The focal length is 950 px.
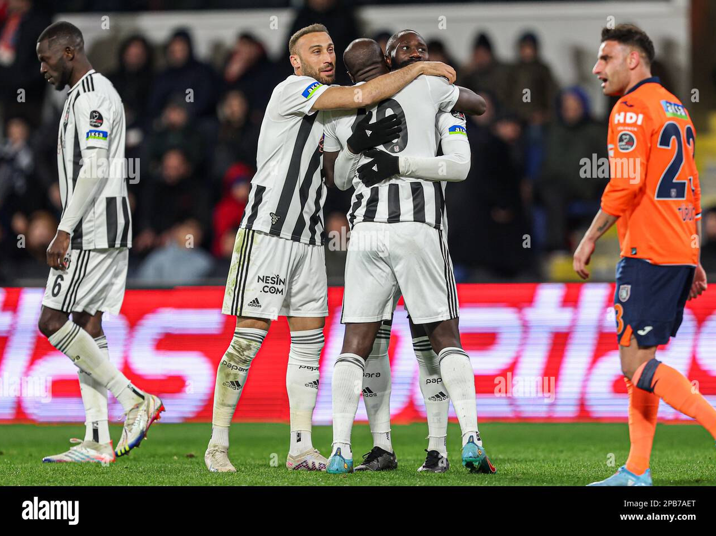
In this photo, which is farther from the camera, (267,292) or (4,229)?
(4,229)

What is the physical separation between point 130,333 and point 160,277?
5.87ft

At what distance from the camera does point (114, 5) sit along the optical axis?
39.5 feet

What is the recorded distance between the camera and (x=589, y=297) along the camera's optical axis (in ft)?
25.0

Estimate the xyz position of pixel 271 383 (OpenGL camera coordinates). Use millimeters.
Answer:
(-698, -936, -7708)

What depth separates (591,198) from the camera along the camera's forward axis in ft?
32.8

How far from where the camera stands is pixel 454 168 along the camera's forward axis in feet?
16.1

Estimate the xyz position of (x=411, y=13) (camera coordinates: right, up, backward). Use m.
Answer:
(0.64, 3.07, -11.50)

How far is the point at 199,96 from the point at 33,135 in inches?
81.6

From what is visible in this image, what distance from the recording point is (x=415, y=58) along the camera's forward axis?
16.8ft

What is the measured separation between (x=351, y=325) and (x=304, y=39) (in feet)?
5.40

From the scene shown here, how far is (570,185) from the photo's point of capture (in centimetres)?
990

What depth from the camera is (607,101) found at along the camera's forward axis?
10.8m

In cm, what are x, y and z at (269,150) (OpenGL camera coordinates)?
(-49, 65, -531)

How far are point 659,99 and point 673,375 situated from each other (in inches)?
49.4

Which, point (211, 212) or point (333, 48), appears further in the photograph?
point (211, 212)

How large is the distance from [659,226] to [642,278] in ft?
0.81

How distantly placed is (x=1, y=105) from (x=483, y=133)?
6.16 metres

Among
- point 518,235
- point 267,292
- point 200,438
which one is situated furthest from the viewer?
point 518,235
